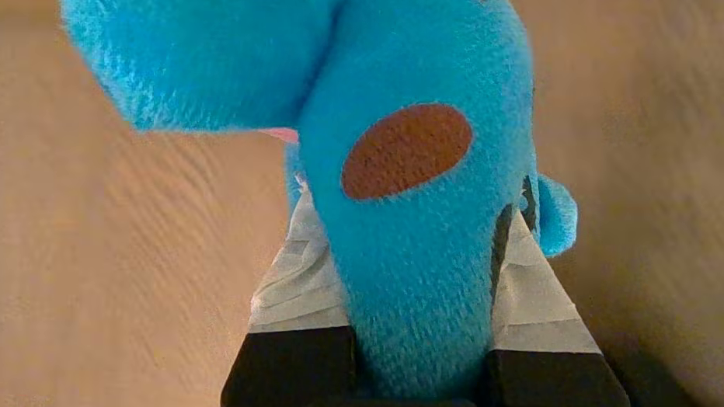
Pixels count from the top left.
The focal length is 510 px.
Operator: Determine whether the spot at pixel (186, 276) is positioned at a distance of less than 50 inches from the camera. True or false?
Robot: true
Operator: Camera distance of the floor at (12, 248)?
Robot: 23.8 inches
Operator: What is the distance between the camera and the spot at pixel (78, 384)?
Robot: 25.2 inches
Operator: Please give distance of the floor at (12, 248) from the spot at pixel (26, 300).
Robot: 2.7 inches
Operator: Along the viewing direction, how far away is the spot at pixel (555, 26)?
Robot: 24.0 inches
